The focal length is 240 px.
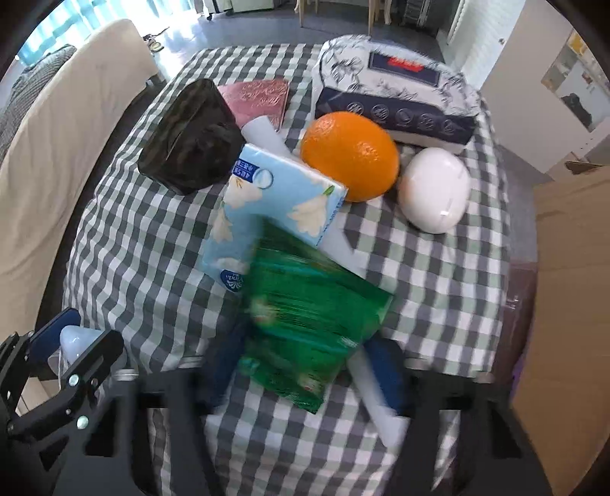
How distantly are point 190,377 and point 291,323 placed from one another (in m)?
0.044

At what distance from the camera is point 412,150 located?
0.150 meters

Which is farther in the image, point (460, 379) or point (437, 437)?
point (460, 379)

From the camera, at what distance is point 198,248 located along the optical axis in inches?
5.55

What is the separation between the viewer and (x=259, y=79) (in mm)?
176

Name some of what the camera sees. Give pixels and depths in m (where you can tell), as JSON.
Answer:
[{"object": "cardboard box", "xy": [568, 305]}, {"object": "dark translucent container", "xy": [190, 136], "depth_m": 0.110}, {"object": "green packet", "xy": [309, 324], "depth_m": 0.087}, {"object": "pink booklet", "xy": [255, 99], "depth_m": 0.161}, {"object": "orange", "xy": [351, 151], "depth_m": 0.104}, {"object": "floral-patterned package", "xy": [396, 102], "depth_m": 0.119}]

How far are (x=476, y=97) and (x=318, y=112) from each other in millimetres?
122

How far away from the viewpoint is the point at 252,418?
0.376ft

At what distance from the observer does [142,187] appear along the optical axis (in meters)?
0.153

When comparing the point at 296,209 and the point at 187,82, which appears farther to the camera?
the point at 187,82

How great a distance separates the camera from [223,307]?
13.1 centimetres

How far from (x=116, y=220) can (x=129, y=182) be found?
3.6 cm

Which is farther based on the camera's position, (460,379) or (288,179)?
(288,179)

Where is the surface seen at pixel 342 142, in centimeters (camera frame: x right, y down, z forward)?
(1.8, -5.5, 10.4)

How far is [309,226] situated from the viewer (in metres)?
0.098

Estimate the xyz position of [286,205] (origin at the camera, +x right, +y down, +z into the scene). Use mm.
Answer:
(-8, -21, 98)

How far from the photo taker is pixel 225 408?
0.117 meters

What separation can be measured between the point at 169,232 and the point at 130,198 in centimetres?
5.9
